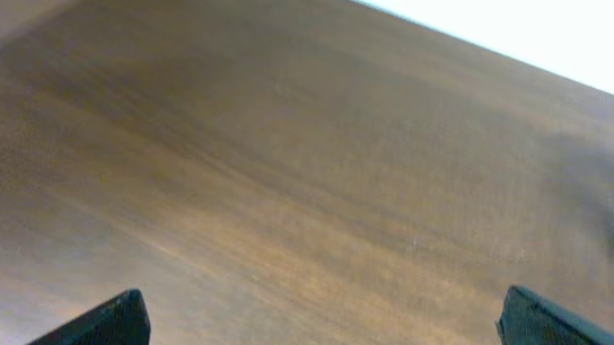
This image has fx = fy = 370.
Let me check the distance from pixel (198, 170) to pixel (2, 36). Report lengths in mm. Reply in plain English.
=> Measured in 3D, the distance from pixel (198, 170) to pixel (2, 36) is 343 mm.
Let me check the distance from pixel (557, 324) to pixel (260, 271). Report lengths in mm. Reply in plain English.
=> Measured in 3D, the distance from pixel (557, 324) to pixel (260, 271) is 290 mm.
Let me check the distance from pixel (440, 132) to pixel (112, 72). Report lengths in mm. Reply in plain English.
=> Measured in 3D, the distance from pixel (440, 132) to pixel (112, 72) is 423 mm.
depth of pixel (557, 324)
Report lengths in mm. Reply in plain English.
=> From the viewpoint of this photo, pixel (557, 324) is 71 mm away.
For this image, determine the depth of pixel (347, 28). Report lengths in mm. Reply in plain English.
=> The camera sees pixel (347, 28) at a depth of 576 mm.
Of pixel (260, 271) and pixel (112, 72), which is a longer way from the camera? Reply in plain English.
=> For pixel (260, 271) versus pixel (112, 72), the deeper object is pixel (112, 72).
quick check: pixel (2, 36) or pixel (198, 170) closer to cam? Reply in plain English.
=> Between pixel (2, 36) and pixel (198, 170), the one that comes first in depth is pixel (198, 170).
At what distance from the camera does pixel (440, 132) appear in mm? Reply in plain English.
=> Seen from the camera, pixel (440, 132) lies at a depth of 460 mm.
